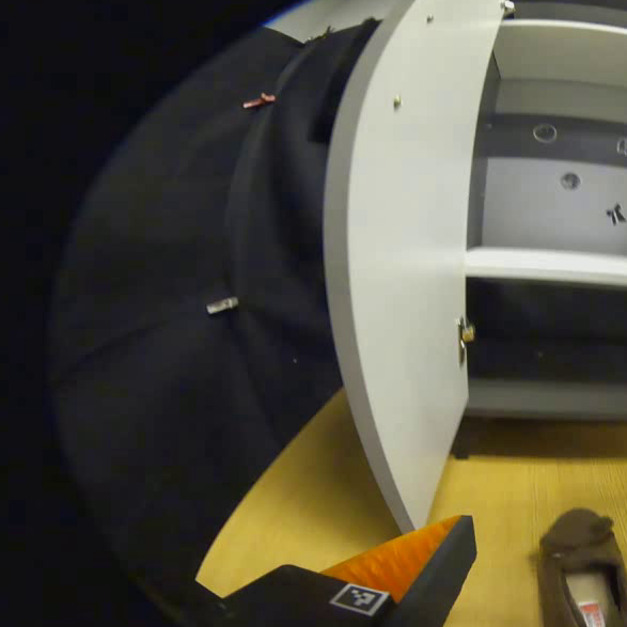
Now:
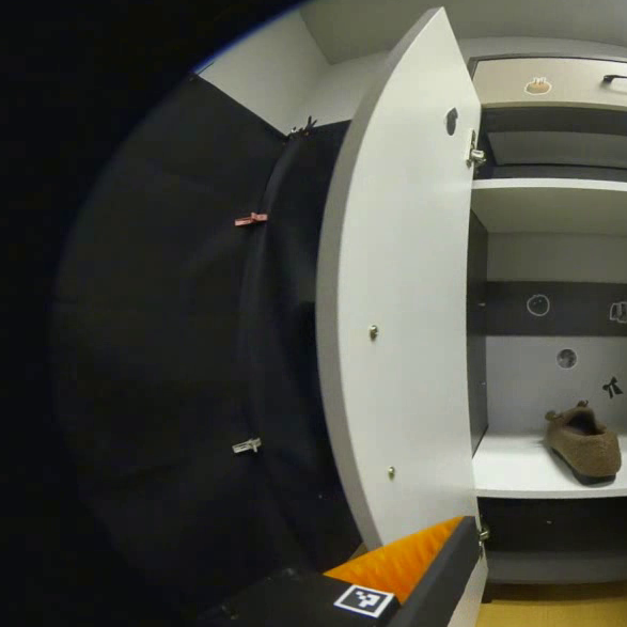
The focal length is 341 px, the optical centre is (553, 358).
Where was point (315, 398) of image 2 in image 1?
[301, 250]
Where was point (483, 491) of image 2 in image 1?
[473, 271]
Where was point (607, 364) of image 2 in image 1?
[611, 191]
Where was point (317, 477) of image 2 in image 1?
[296, 337]
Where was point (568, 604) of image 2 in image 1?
[555, 450]
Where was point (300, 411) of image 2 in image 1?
[285, 265]
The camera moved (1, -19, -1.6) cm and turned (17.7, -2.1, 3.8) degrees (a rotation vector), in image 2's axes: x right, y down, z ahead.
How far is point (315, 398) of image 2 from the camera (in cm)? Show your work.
In image 1: (301, 250)
Lens distortion: too large to triangulate
Depth by eye ~ 81.1 cm
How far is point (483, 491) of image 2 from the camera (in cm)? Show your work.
In image 1: (473, 271)
Lens distortion: too large to triangulate
Depth by eye ~ 41.8 cm
